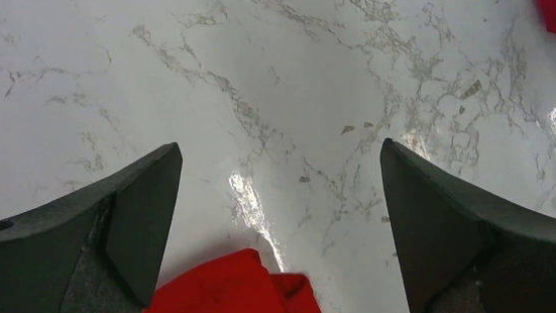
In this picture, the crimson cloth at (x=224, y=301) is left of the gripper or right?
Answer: My answer: left.
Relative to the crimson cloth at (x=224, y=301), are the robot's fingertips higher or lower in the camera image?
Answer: In the camera image, the robot's fingertips appear higher than the crimson cloth at (x=224, y=301).
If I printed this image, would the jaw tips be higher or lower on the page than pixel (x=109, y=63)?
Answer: In the image, the jaw tips appear lower than pixel (x=109, y=63).
